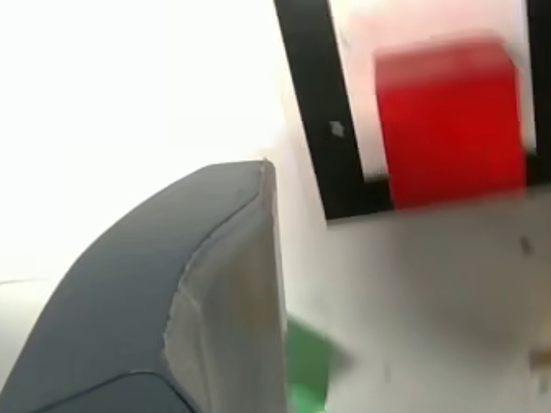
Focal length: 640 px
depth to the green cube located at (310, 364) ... 0.27 metres
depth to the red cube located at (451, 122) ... 0.19 metres
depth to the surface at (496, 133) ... 0.19 metres
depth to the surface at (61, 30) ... 0.23 metres
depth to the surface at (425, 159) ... 0.19 metres
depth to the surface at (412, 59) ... 0.21 metres
